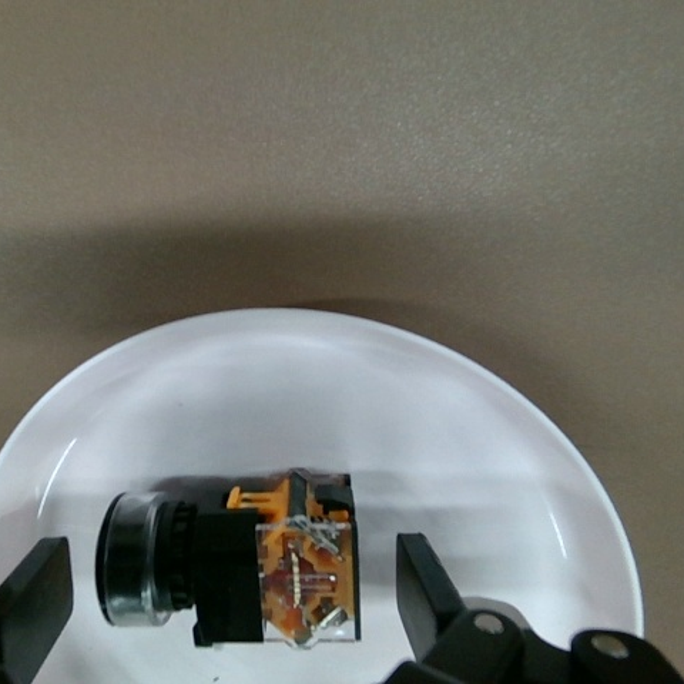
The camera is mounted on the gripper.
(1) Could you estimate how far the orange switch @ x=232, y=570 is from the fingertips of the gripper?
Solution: 2.7 cm.
